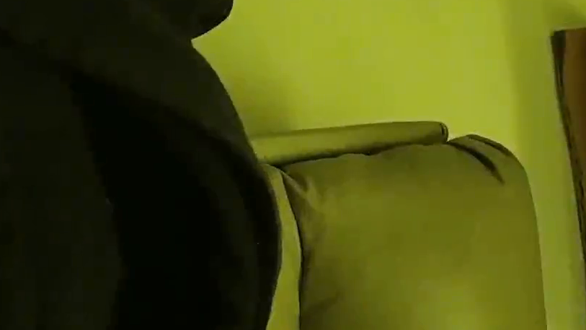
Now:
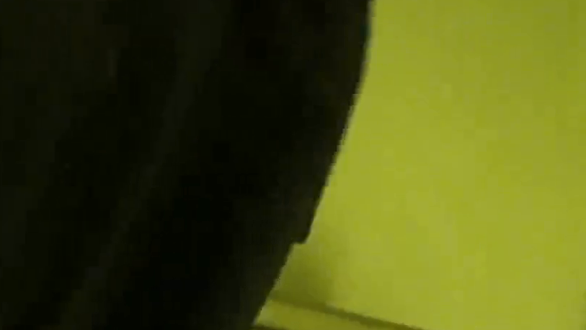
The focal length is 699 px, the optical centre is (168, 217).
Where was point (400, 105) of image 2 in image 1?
out of view
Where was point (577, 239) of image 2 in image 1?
[484, 4]
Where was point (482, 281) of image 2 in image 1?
[414, 67]
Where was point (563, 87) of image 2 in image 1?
out of view
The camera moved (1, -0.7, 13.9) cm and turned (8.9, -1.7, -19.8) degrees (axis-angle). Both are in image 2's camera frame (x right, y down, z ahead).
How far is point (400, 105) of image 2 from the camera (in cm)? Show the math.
In image 1: out of view, so can't triangulate
Depth ≈ 109.6 cm
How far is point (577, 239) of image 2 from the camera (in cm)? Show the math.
In image 1: (484, 4)
Lens distortion: too large to triangulate
Depth ≈ 104.4 cm
